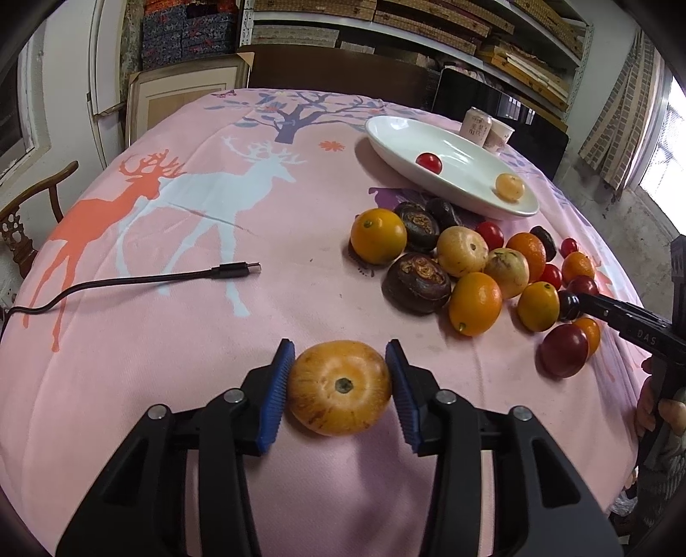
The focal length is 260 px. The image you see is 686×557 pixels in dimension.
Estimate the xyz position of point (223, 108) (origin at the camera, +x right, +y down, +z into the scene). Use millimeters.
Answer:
(-213, -321, 374)

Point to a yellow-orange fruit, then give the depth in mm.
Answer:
(339, 388), 93 mm

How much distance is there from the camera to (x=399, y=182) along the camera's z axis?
27.2 centimetres

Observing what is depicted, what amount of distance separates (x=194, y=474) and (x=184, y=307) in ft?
0.292

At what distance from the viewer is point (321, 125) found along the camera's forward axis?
35.6 centimetres

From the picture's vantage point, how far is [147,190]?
0.182m

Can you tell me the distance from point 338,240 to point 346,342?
9.9 centimetres

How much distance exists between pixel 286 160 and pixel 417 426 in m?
0.271

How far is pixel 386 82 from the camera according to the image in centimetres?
96.0

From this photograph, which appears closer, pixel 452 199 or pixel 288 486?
pixel 288 486

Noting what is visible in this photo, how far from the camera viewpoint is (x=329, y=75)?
3.018 feet

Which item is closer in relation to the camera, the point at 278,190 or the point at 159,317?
the point at 159,317

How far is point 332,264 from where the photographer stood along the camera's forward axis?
0.568ft

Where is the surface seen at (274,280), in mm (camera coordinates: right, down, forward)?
(-39, -1, 155)

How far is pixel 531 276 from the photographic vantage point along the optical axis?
180 millimetres

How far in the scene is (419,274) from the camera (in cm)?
15.4

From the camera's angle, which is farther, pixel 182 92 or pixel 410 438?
pixel 182 92

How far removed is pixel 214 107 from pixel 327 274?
0.443 m
